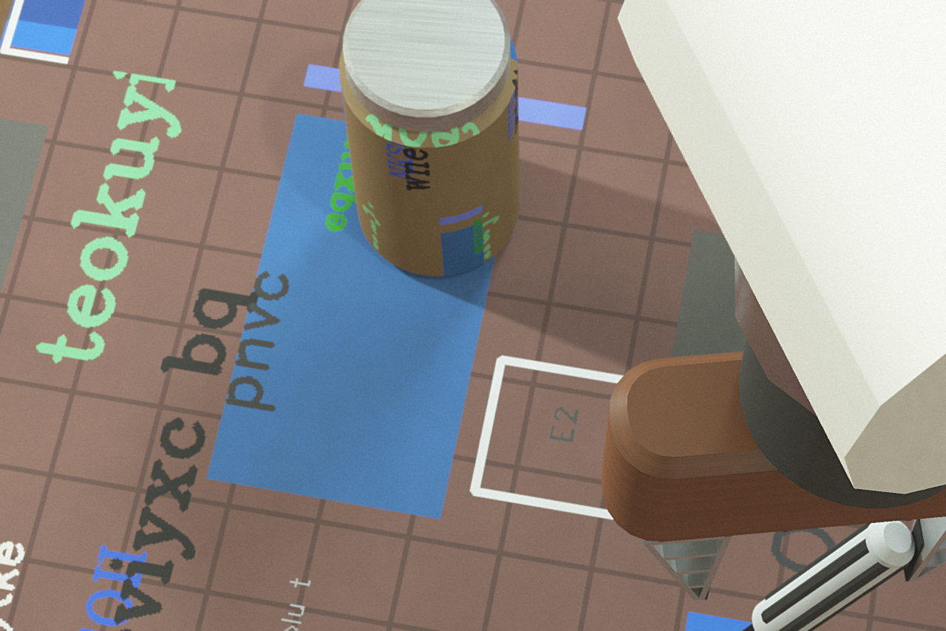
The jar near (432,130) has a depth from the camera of 0.967 m.
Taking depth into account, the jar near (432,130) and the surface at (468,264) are 0.111 m apart.
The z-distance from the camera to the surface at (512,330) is 1.068 m.
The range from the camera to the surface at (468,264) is 1.068 m.
